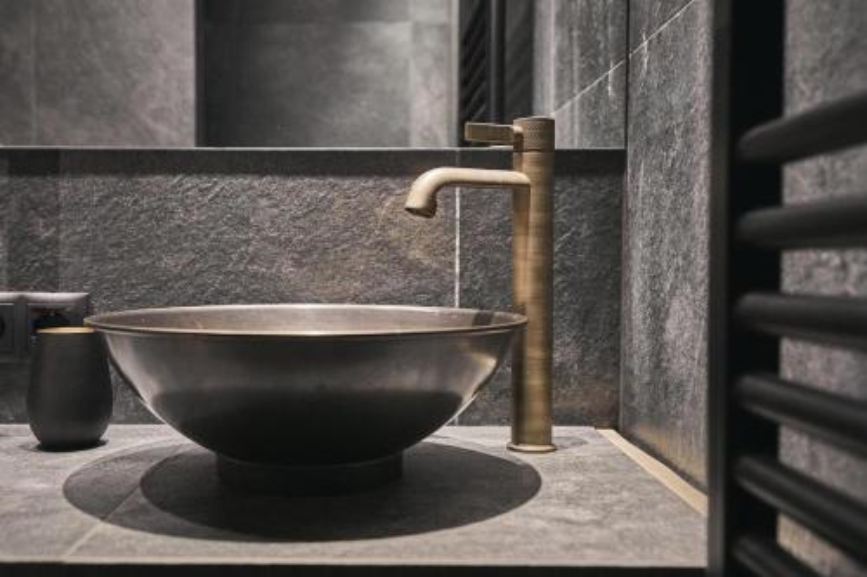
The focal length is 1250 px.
the cylindrical container at 68,388 estimated length: 11.9 centimeters.
estimated depth of the cylindrical container at 68,388: 121.7 centimeters.
the vessel sink at 307,382 depth from viewpoint: 95.5 centimeters.
the cylindrical container at 68,388 physical width: 8.0 centimeters.
